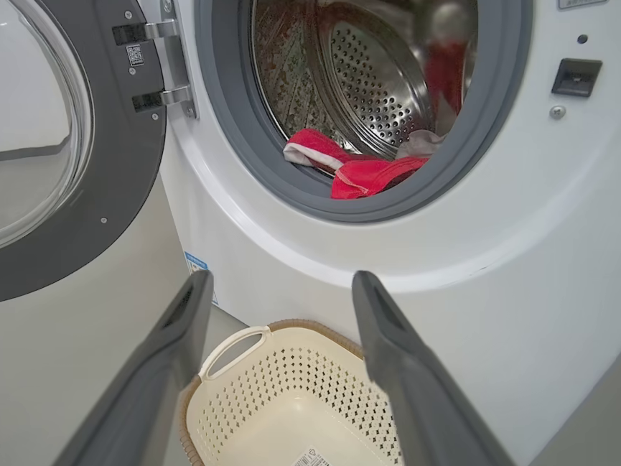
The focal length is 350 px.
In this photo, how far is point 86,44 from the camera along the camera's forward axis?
351 millimetres

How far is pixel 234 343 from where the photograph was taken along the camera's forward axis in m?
0.451

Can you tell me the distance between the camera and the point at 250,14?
1.422 feet

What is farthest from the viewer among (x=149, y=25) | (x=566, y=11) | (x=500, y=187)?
(x=149, y=25)

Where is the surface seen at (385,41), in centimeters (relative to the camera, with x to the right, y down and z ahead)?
(12.9, -33.8, 65.3)

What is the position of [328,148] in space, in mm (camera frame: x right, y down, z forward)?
(21, -111, 473)

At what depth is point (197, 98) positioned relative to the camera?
45.5 cm

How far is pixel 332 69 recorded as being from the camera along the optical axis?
745 millimetres

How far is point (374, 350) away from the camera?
87mm

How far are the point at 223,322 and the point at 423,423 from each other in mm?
665

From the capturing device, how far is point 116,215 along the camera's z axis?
0.446 m

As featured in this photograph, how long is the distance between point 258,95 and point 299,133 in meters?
0.085

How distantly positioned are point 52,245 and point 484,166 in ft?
1.547

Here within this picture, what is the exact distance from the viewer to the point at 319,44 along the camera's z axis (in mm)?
726

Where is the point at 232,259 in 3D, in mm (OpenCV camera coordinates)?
(-127, 43, 557)

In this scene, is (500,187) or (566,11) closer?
(566,11)

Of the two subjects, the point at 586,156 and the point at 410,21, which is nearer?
the point at 586,156

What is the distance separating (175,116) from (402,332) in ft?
1.587

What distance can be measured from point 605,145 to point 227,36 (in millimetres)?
375

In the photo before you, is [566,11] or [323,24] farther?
[323,24]

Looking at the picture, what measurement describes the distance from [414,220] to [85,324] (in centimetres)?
68.1

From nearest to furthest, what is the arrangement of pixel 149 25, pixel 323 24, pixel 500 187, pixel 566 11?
pixel 566 11, pixel 500 187, pixel 149 25, pixel 323 24

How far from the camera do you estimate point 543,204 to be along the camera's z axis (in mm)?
280
